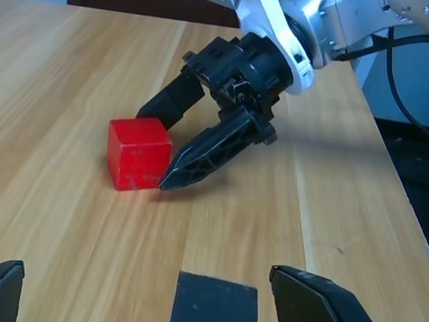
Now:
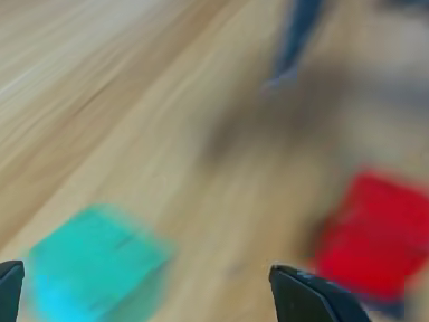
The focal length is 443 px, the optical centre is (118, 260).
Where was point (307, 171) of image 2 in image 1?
[171, 225]
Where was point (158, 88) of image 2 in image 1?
[33, 163]
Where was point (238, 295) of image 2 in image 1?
out of view
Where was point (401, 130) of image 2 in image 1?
[251, 173]
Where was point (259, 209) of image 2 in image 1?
[130, 269]
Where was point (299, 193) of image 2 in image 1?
[165, 248]
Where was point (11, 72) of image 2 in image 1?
out of view
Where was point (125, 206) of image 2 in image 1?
hidden
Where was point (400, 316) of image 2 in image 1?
out of view
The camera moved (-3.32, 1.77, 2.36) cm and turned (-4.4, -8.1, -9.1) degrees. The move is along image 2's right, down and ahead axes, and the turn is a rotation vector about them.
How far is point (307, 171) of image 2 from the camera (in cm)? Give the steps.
Same point in image 1: (171, 225)
Lens distortion: small
Without the rotation = (171, 225) rotated by (4.4, 8.1, 9.1) degrees = (244, 203)
Disparity in x = 244 - 307 = -63 px
Pixels from centre = 244 - 118 = 126 px
Depth = (focal length × move right - pixels from centre × move ahead) / disparity = (443 × (-3.32) - 126 × 2.36) / (-63) = (-1470.76 - 297.36) / (-63) = -1768.12 / (-63) = 28.1 cm
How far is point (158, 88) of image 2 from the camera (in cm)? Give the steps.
Same point in image 1: (33, 163)
Lens distortion: small
Without the rotation = (33, 163) rotated by (4.4, 8.1, 9.1) degrees = (114, 121)
Disparity in x = 114 - 158 = -44 px
Pixels from centre = 114 - 118 = -4 px
Depth = (focal length × move right - pixels from centre × move ahead) / disparity = (443 × (-3.32) - (-4) × 2.36) / (-44) = (-1470.76 - (-9.44)) / (-44) = -1461.32 / (-44) = 33.2 cm
